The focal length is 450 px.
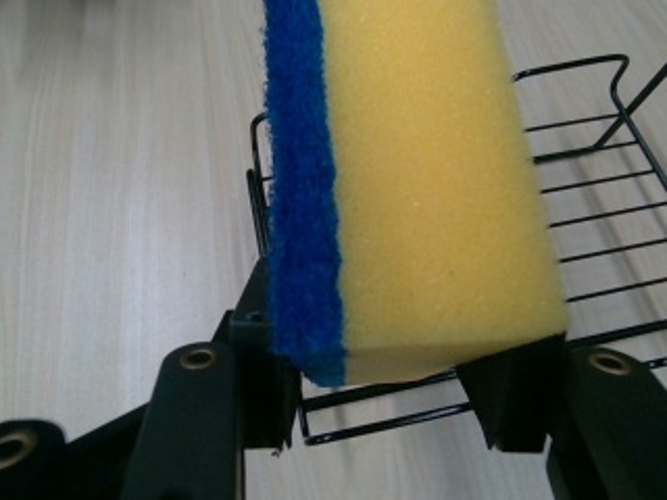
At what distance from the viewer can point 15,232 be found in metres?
0.25

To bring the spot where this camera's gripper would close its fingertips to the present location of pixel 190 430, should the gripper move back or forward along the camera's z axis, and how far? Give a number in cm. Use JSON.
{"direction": "back", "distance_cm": 5.6}

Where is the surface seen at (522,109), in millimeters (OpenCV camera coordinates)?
(118, -88, 282)

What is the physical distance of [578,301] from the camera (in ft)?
0.77

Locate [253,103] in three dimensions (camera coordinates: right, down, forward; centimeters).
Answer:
(-5.1, -9.3, 28.5)

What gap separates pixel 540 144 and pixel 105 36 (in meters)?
0.30

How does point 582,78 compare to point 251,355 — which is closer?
point 251,355

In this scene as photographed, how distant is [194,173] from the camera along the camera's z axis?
10.44 inches

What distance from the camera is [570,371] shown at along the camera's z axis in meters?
0.07

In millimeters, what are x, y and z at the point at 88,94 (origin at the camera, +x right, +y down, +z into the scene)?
(-159, -101, 291)

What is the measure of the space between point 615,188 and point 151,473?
0.931 ft

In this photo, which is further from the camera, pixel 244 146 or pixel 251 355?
pixel 244 146

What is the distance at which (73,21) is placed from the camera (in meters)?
0.32

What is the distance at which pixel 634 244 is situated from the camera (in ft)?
0.80

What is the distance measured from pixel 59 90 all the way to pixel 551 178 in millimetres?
314

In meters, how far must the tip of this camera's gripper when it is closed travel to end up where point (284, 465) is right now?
0.13

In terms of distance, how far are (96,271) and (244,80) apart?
150mm

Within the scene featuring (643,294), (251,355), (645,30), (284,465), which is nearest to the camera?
(251,355)

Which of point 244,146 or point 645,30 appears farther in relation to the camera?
point 645,30

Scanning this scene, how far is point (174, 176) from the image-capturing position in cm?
26.5

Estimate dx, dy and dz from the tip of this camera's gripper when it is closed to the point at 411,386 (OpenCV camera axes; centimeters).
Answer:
(2.9, 5.8, 10.2)

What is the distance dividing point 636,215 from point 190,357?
26.6 centimetres

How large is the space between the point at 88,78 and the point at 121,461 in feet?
1.00

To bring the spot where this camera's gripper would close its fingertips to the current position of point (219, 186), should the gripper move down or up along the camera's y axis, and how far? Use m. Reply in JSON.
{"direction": "up", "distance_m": 0.043}

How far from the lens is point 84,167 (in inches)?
10.57

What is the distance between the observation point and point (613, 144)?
26.7 centimetres

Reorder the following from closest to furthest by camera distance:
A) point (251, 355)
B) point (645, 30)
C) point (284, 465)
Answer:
point (251, 355), point (284, 465), point (645, 30)
